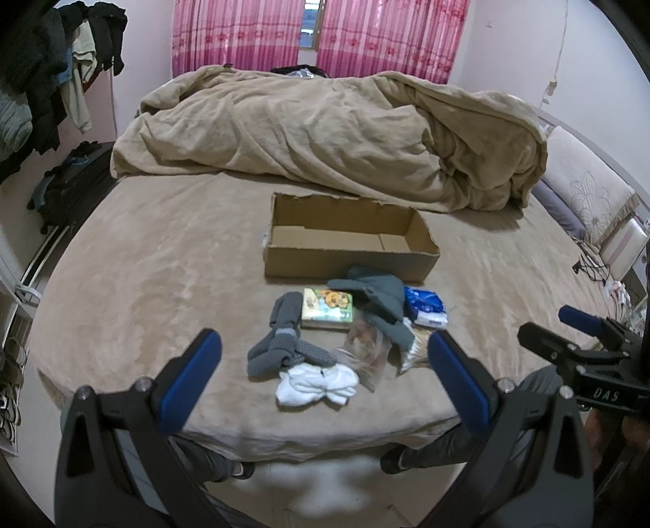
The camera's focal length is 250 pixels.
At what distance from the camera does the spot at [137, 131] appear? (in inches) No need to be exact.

About 18 in

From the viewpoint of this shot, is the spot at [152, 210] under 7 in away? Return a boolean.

False

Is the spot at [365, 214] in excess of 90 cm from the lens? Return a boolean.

False

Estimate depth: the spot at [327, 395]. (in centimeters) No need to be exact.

About 24 cm

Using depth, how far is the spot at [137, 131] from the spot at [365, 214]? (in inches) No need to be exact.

About 25 in

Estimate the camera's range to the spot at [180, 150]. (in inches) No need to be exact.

About 19 in

